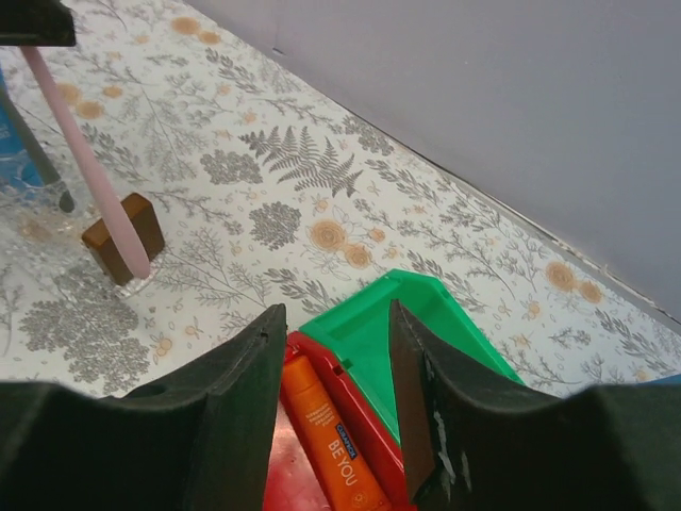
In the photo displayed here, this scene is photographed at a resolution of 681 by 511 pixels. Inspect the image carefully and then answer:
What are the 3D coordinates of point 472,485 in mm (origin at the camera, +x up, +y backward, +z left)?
(-34, -62, -20)

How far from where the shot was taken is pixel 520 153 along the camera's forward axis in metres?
0.51

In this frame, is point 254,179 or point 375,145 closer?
point 254,179

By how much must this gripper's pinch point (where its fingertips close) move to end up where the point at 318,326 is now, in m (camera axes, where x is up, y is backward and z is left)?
(-0.040, -0.225, 0.018)

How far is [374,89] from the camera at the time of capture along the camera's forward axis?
1.829 feet

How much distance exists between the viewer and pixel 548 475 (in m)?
0.04

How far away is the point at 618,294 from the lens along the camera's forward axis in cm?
52.2

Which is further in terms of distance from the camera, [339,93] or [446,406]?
[339,93]

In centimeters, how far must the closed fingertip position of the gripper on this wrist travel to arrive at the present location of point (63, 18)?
15.4

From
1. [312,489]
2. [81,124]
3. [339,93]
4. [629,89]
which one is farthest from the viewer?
[339,93]

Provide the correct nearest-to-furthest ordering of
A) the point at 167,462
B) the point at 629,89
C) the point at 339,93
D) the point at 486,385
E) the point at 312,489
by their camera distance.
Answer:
the point at 167,462, the point at 486,385, the point at 312,489, the point at 629,89, the point at 339,93

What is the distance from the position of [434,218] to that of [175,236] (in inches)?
11.77

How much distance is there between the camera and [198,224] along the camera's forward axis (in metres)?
0.45

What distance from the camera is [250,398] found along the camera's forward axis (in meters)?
0.09

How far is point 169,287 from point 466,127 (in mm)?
395

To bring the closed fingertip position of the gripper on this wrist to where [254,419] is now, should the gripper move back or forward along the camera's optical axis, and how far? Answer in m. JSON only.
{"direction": "back", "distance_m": 0.054}

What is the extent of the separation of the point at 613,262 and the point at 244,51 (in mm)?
575

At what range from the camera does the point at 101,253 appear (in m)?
0.34

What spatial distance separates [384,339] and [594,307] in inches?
10.72

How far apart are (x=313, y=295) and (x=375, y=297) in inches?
2.80

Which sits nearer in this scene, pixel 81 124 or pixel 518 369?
pixel 518 369

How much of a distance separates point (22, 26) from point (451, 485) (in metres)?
0.20

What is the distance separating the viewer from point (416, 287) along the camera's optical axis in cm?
39.4

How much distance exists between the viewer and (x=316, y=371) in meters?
0.34

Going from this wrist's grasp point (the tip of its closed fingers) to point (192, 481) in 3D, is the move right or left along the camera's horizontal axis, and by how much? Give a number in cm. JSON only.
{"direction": "left", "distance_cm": 2.1}

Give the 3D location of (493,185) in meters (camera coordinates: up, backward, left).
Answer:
(0.099, -0.554, -0.202)

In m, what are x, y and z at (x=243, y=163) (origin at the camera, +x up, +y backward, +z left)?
(0.114, -0.494, 0.116)
